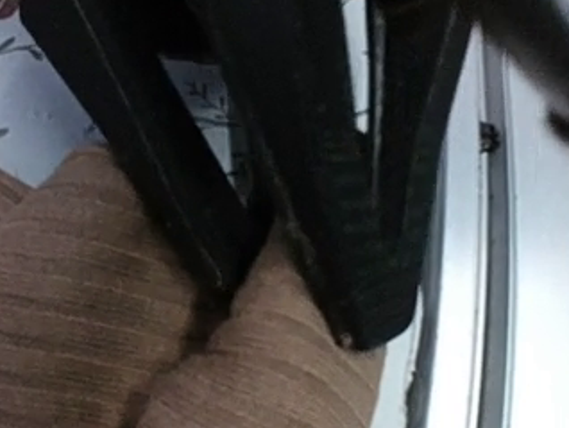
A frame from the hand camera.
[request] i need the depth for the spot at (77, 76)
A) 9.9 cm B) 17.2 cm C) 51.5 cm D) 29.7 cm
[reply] A) 9.9 cm
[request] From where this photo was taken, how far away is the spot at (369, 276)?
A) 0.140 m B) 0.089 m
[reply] B) 0.089 m
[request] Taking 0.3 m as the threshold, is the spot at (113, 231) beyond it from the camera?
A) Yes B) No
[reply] B) No
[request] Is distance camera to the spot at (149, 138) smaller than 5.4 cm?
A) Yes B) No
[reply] B) No
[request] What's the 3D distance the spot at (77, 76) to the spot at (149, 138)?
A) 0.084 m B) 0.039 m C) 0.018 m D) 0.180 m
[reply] C) 0.018 m
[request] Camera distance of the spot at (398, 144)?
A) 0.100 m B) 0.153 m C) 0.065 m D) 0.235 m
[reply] A) 0.100 m
